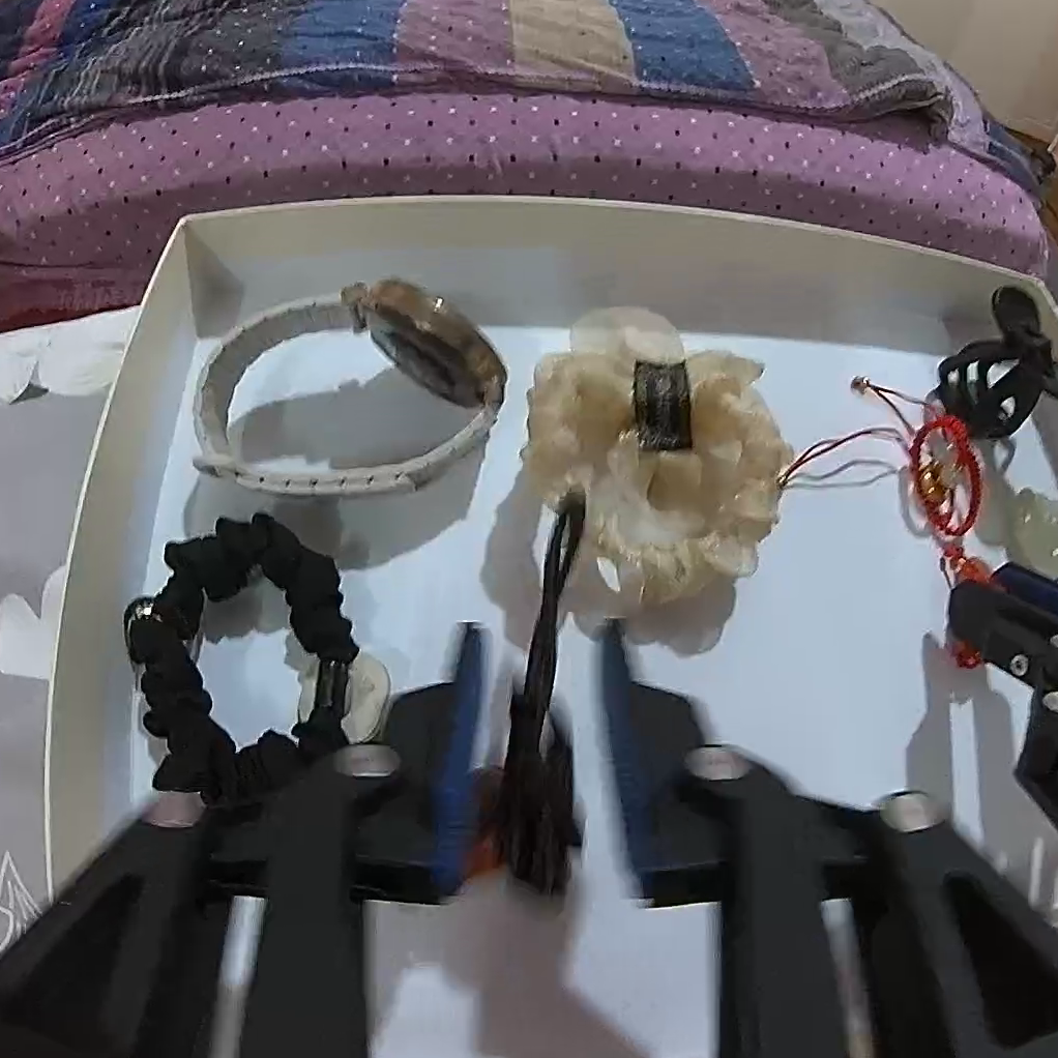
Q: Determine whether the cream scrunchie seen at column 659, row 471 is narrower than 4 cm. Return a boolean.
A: False
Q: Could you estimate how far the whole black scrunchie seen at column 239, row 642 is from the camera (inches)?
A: 5.7 in.
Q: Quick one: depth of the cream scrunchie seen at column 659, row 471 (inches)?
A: 6.4 in.
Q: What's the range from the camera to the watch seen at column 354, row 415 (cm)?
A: 17.5 cm.
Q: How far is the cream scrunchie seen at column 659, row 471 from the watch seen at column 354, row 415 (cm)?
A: 8.5 cm.
